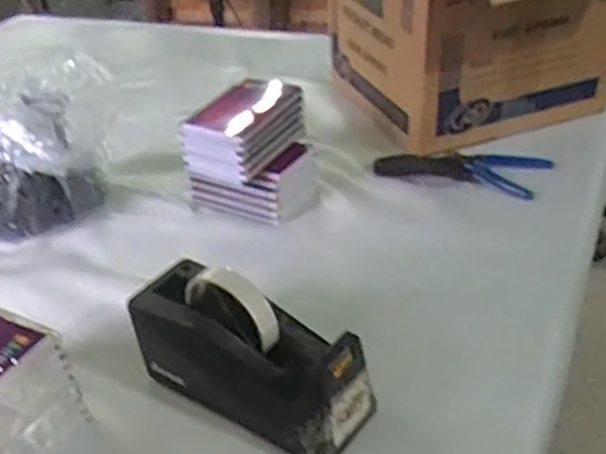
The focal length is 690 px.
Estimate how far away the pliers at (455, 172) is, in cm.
85.3
